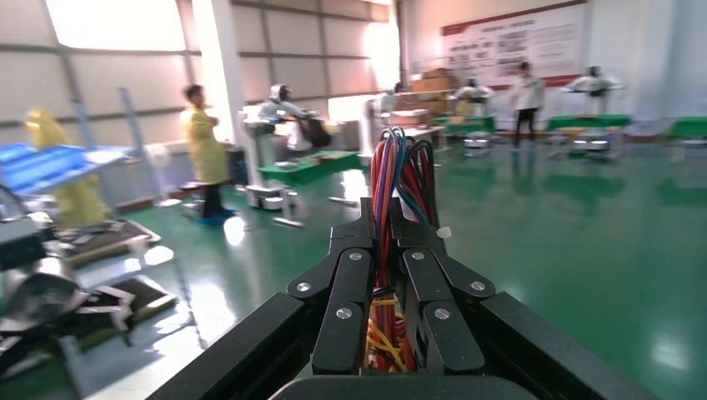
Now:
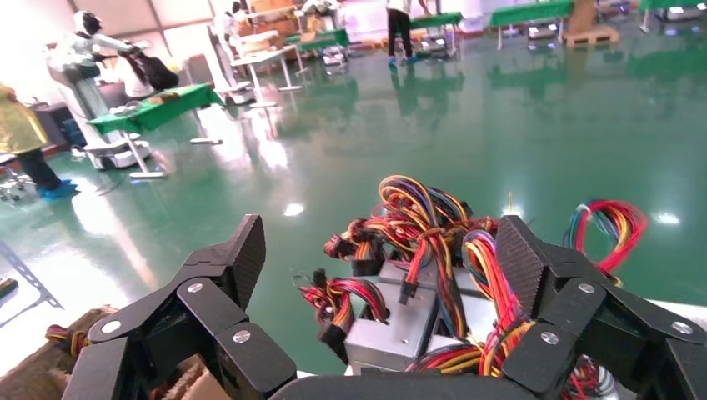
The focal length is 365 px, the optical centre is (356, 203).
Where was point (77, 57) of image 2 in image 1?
[267, 118]
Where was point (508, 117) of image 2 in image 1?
[686, 246]
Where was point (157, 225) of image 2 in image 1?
[286, 272]
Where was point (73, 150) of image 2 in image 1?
[237, 185]
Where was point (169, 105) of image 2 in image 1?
[322, 166]
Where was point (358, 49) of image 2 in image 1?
[502, 136]
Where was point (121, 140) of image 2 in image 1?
[276, 187]
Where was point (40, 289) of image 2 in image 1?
[189, 313]
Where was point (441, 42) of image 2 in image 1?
[601, 143]
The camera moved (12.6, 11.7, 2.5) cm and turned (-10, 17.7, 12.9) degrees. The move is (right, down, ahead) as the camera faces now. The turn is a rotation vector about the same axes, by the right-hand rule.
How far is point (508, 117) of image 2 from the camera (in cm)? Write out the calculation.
Same point in image 1: (686, 246)
Lens distortion: small
Corrected for the turn = (686, 246) rotated by (10, -17.7, -12.9) degrees = (519, 130)
Parallax in y = 130 − 117 = 13 px
Pixels from centre = 130 − 203 = -73 px
Depth = (focal length × move down − pixels from centre × move ahead) / parallax = (365 × 11.7 − (-73) × 2.5) / 13 = (4270.5 − (-182.5)) / 13 = 4453 / 13 = 342.5 cm
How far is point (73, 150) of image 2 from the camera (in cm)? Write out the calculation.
Same point in image 1: (237, 185)
Lens distortion: small
Corrected for the turn = (237, 185) rotated by (10, -17.7, -12.9) degrees = (81, 158)
Parallax in x = 81 − 73 = 8 px, too small to triangulate
Depth by eye ≈ 464.5 cm
